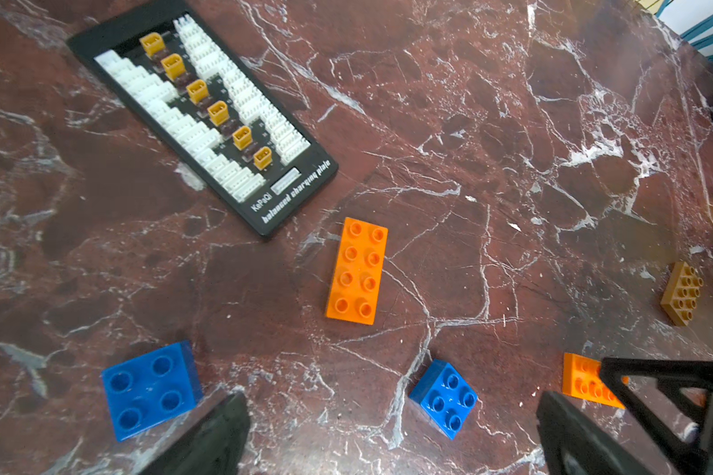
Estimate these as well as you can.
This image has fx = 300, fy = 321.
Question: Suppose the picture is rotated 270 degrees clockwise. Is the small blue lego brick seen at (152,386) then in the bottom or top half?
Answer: Bottom.

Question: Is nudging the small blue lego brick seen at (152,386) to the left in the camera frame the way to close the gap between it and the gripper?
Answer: No.

